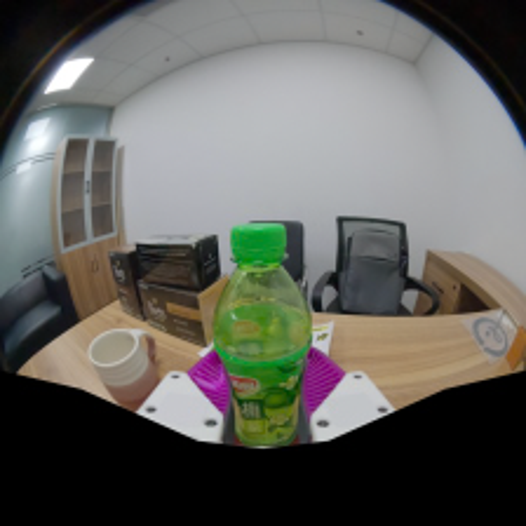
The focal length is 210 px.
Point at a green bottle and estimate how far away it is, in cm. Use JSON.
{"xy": [261, 320], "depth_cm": 8.7}
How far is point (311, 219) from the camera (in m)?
1.34
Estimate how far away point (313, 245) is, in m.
1.38
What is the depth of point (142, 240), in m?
0.29
